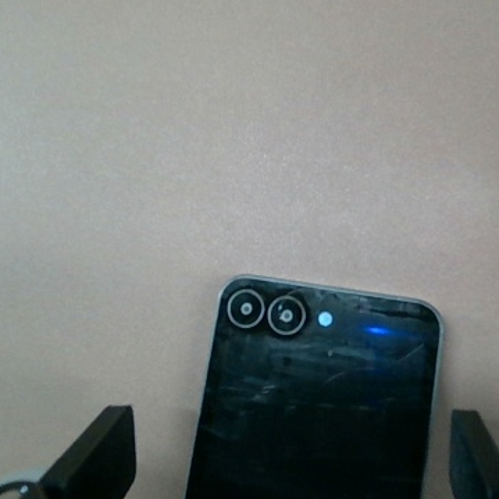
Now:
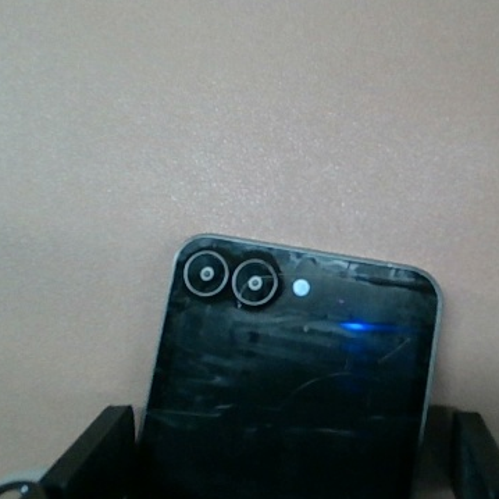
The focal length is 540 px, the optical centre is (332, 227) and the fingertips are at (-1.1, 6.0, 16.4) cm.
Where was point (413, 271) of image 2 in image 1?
[418, 304]
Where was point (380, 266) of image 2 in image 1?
[391, 300]
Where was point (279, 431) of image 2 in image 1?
[309, 441]
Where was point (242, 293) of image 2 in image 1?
[276, 325]
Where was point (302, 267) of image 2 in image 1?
[325, 302]
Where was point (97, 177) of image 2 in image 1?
[148, 224]
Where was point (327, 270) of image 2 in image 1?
[346, 304]
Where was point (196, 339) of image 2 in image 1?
[239, 364]
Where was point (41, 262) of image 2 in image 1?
[99, 297]
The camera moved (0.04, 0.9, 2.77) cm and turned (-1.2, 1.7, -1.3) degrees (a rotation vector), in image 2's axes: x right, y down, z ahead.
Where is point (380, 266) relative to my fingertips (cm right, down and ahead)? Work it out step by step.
Same point in image 1: (391, 300)
Lens distortion: small
Without the rotation = (391, 300) rotated by (1.2, -1.7, 1.3) degrees = (373, 289)
Disparity in y = 289 − 266 = 23 px
Pixels from centre = 289 − 227 = 62 px
Depth = (focal length × move down − pixels from centre × move ahead) ÷ disparity = (540 × 0.9 − 62 × 2.77) ÷ 23 = (486 − 171.74) ÷ 23 = 314.26 ÷ 23 = 13.7 cm
Right of the camera = (x − centre x) × depth ÷ focal length = (380 − 332) × 13.7 ÷ 540 = 1.2 cm
Down from the camera = (y − centre y) × depth ÷ focal length = (266 − 227) × 13.7 ÷ 540 = 1.0 cm
From the fingertips = (right, down, depth) − fingertips = (1.2, 1.0, 13.7) − (-1.1, 6.0, 16.4) = (2.3, -5.0, -2.7) cm
Is that point where the fingertips would close? no
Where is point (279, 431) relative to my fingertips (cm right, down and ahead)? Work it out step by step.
Same point in image 1: (309, 441)
Lens distortion: small
Without the rotation = (309, 441) rotated by (1.2, -1.7, 1.3) degrees = (288, 428)
Disparity in x = 288 − 279 = 9 px, too small to triangulate
Depth ≈ 13.9 cm
Right of the camera = (x − centre x) × depth ÷ focal length = (279 − 332) × 13.9 ÷ 540 = -1.4 cm
Down from the camera = (y − centre y) × depth ÷ focal length = (431 − 227) × 13.9 ÷ 540 = 5.3 cm
From the fingertips = (right, down, depth) − fingertips = (-1.4, 5.3, 13.9) − (-1.1, 6.0, 16.4) = (-0.3, -0.7, -2.5) cm
Is that point where the fingertips would close? yes
